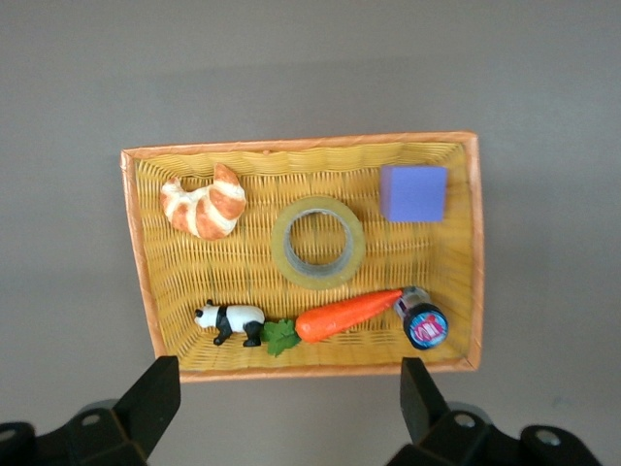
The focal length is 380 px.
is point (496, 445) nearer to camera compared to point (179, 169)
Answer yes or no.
Yes.

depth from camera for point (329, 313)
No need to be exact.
~478 millimetres.

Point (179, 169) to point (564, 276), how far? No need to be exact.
~519 millimetres.

